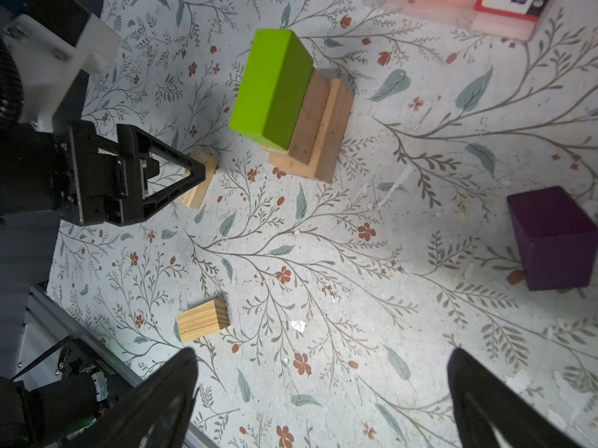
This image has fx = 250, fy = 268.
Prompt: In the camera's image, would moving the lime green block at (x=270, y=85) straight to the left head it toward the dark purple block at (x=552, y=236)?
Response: no

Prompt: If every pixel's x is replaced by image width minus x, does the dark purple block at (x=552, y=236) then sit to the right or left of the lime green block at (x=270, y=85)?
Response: left

